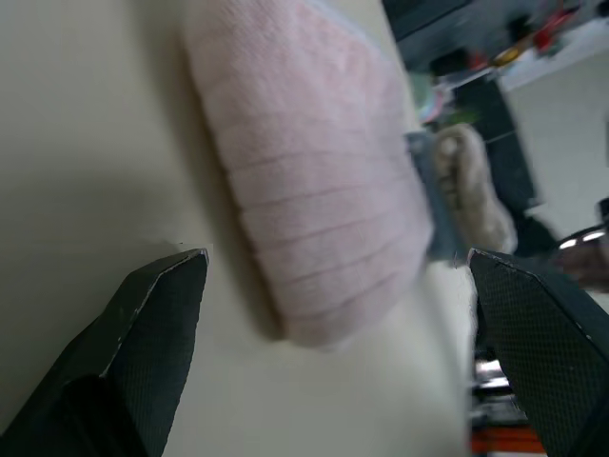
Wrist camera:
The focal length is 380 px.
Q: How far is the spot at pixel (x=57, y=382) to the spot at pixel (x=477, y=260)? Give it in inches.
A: 3.8 inches
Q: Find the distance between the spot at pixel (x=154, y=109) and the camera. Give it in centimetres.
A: 10.1 centimetres
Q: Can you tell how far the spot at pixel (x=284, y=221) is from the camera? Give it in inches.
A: 4.4 inches
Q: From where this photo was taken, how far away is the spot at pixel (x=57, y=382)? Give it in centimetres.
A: 5.6 centimetres
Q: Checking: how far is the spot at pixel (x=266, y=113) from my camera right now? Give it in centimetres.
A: 10.4 centimetres
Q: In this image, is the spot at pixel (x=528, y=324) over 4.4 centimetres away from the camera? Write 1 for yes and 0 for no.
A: 1
